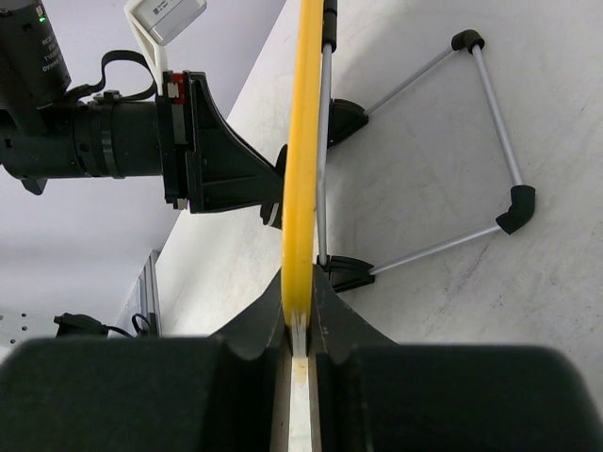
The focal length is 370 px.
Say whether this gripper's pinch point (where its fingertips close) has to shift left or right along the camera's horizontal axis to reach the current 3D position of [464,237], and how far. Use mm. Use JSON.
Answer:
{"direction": "right", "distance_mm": 94}

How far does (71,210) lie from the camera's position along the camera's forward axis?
2.323 feet

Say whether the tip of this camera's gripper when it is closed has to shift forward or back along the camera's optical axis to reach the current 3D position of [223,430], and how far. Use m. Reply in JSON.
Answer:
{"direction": "back", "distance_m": 0.112}

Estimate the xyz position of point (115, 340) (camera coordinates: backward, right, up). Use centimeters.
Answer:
(-3.3, -1.7, -1.0)

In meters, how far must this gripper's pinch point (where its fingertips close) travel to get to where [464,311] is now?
0.10

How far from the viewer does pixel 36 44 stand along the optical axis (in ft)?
0.68

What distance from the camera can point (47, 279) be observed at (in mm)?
750

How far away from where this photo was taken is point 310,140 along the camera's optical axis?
0.08 metres

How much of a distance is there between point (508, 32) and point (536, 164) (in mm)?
102

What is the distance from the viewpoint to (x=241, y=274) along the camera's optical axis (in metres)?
0.43

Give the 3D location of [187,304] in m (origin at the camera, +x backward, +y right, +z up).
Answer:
(-0.534, -0.167, -0.107)

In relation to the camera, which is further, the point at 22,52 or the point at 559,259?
the point at 22,52

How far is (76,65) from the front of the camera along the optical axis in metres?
0.61

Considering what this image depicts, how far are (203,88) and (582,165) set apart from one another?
222mm

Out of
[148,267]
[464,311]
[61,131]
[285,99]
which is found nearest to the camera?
[464,311]

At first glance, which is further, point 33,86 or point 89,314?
point 89,314

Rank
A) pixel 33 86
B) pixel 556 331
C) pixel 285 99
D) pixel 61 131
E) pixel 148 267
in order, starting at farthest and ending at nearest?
pixel 148 267
pixel 285 99
pixel 61 131
pixel 33 86
pixel 556 331

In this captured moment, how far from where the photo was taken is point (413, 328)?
8.58 inches

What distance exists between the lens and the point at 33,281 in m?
0.74

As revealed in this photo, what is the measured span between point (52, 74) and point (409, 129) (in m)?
0.24

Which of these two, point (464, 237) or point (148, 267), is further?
point (148, 267)

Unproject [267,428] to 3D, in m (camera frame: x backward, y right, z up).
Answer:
(-0.061, -0.006, -0.033)

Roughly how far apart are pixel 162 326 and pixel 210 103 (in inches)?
18.02

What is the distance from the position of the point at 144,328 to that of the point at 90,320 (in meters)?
0.13

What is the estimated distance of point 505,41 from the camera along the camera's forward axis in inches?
9.10

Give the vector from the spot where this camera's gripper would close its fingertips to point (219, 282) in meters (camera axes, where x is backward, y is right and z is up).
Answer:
(-0.320, -0.105, -0.049)

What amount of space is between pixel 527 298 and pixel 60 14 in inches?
29.03
